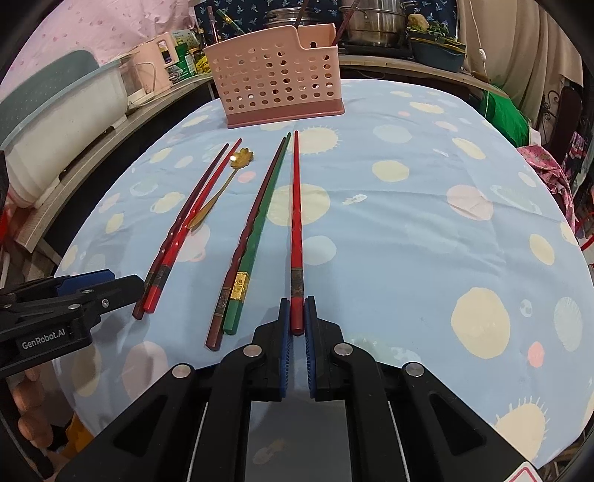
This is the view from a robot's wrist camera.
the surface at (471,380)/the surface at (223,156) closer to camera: the surface at (471,380)
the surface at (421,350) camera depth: 4.0 inches
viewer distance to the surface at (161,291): 5.9 inches
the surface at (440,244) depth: 5.4 inches
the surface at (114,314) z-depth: 5.6 inches
